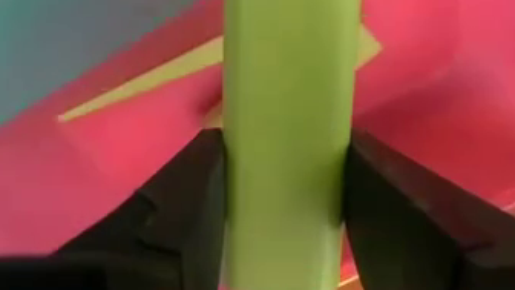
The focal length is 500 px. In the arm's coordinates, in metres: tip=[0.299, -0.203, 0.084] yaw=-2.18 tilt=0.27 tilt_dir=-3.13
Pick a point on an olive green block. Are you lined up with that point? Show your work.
Olive green block: pixel (293, 109)
Spot straight below the gripper: (274, 158)
Error right in the image ≈ 0.001 m
Error up in the image ≈ 0.020 m
Image right, in the arm's axes = (cos(yaw), sin(yaw)) = (cos(-2.18), sin(-2.18)) = (-0.572, -0.820)
Image up, in the arm's axes = (-sin(yaw), cos(yaw)) = (0.820, -0.572)
Move = error right × image right + error up × image up = 0.001 × (-0.572, -0.820) + 0.020 × (0.820, -0.572) = (0.016, -0.012) m
Target = tip + move = (0.299, -0.203) + (0.016, -0.012) = (0.315, -0.215) m
Length of the move = √(0.016² + (-0.012)²) = 0.02000 m
Lined up (within 0.02 m)? 0.02000 ≥ 0.02, so no
